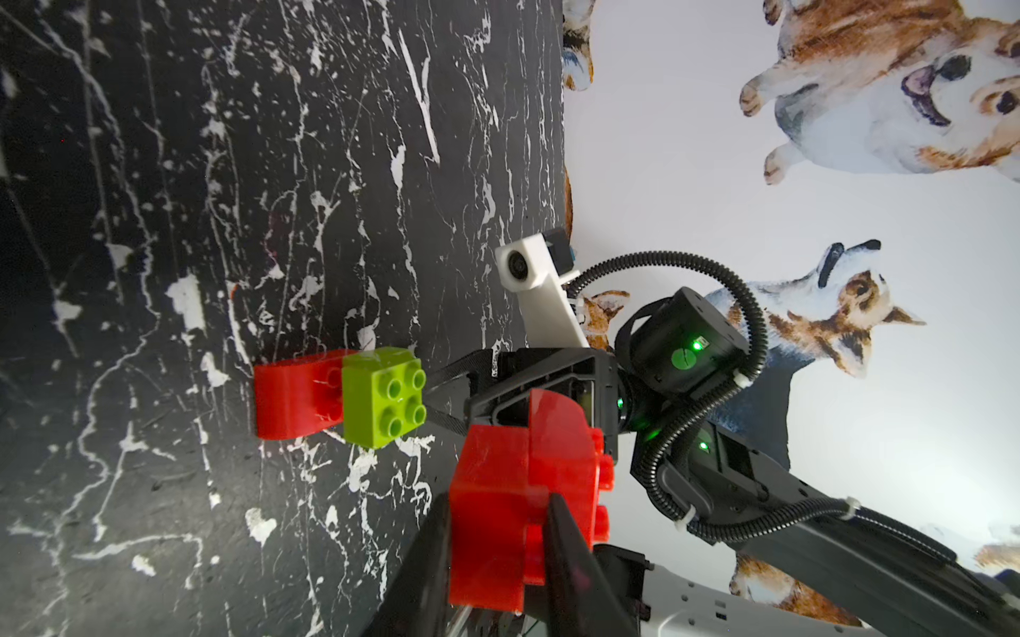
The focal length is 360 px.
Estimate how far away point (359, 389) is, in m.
0.15
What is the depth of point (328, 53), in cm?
18.4
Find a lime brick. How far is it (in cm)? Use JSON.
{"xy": [384, 375], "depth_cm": 15.6}
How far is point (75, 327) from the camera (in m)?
0.11
